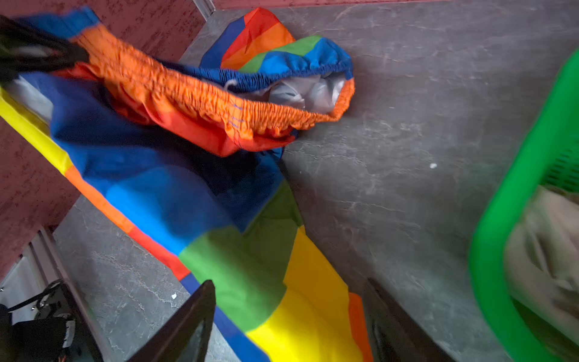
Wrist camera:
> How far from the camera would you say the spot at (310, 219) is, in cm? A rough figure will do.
28 cm
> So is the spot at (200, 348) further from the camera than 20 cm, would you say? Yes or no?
no
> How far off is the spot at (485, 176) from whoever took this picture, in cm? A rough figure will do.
23 cm
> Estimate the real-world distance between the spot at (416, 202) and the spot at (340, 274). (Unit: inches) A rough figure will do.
5 in
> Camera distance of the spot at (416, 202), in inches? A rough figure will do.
10 in
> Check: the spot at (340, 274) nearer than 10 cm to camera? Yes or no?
no
